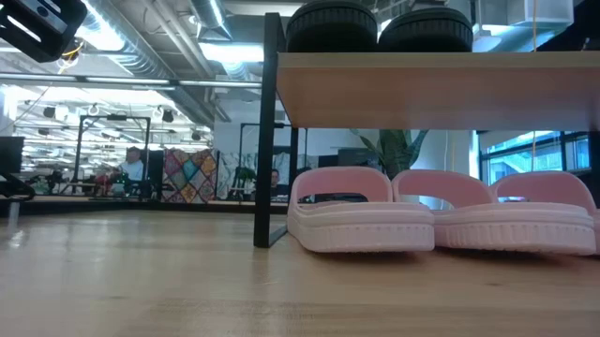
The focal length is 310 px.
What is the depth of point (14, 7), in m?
0.20
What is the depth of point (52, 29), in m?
0.22
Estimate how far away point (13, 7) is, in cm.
20.1
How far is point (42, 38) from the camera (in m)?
0.22
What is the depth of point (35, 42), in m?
0.20
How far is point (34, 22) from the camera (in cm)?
21.2
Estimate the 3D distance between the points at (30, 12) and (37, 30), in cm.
1.1
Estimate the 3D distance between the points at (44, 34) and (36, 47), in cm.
2.8
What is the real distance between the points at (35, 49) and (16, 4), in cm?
3.3
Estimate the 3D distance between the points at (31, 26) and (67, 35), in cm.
2.2
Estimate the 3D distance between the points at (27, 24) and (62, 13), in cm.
2.8
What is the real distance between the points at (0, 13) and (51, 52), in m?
0.03
